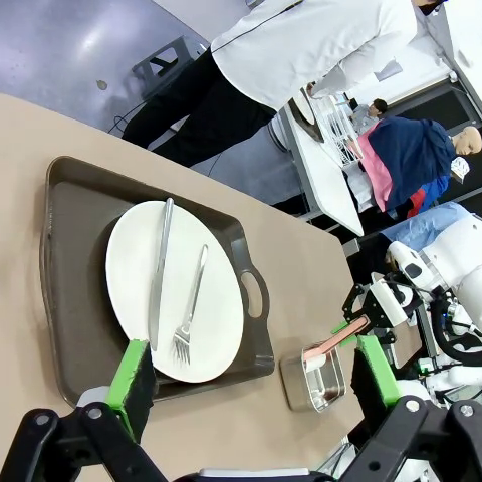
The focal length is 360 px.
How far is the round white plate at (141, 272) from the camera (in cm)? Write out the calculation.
True size ≈ 25.3 cm
Opposite edges: (140, 203), (208, 380)
Size in pixels = √((208 − 140)² + (380 − 203)²) = 190 px
Distance from the camera = focal length × true size / size in pixels = 360 × 25.3 / 190 = 47.9 cm
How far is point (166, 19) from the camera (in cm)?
264.5
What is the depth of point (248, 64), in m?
1.015
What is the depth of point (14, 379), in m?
0.275
